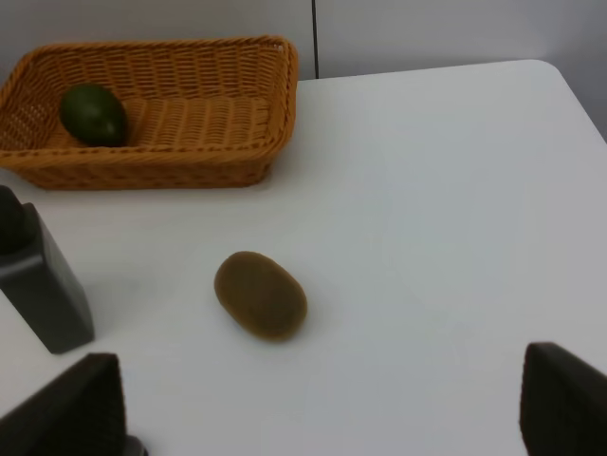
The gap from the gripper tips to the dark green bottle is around 320 millimetres.
